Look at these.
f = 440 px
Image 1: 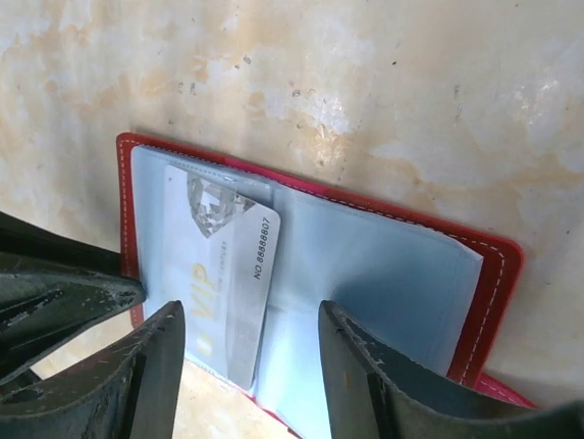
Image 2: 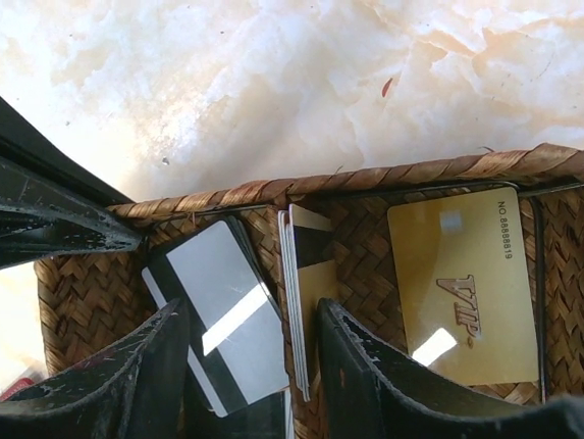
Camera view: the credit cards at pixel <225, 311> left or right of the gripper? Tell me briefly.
Left, I think.
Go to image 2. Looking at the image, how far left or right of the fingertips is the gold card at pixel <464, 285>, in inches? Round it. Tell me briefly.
For the gold card at pixel <464, 285>: 4 inches to the right.
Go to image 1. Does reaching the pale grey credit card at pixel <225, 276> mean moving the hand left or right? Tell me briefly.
Easy: left.
